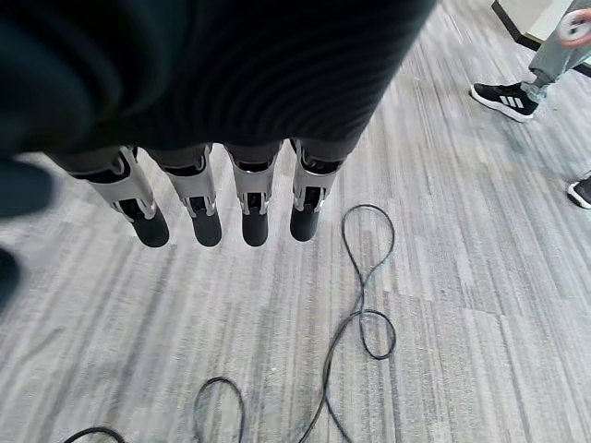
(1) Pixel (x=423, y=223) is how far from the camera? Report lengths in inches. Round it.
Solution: 27
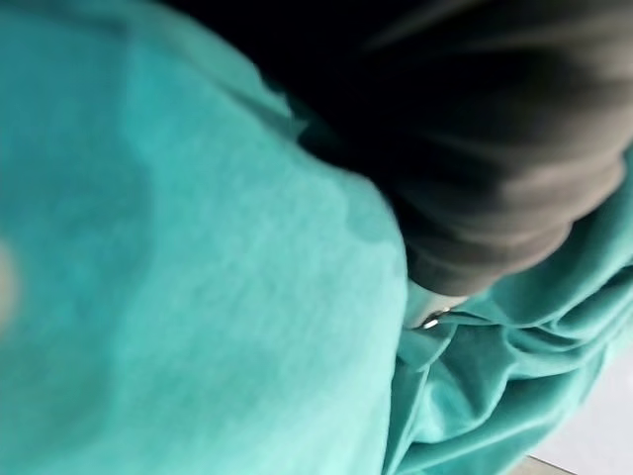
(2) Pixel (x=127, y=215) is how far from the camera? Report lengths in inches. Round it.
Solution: 2
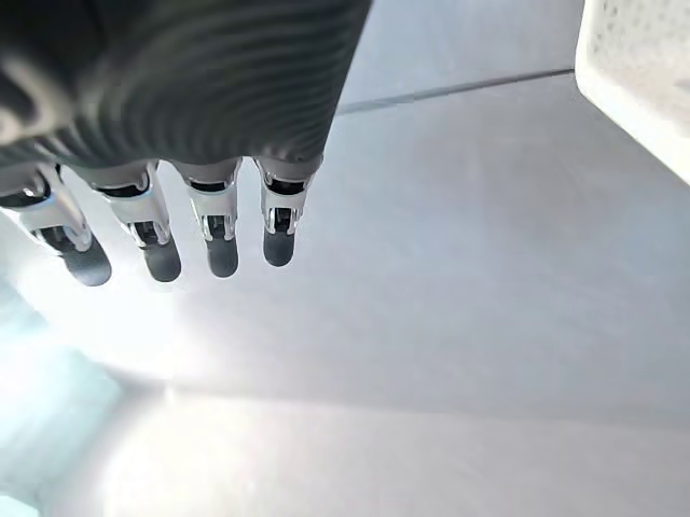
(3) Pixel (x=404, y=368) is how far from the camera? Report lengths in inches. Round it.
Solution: 30
